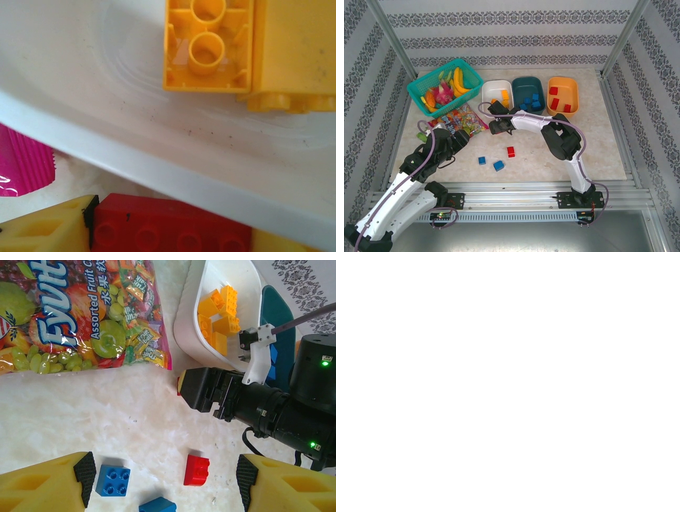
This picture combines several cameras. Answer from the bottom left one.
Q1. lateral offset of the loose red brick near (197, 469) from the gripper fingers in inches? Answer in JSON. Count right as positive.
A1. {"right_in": 2}

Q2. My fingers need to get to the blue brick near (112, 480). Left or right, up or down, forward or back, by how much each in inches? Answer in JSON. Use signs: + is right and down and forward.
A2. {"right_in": -2, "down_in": 5, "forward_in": 4}

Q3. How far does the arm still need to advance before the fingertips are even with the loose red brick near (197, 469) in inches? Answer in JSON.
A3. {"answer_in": 7}

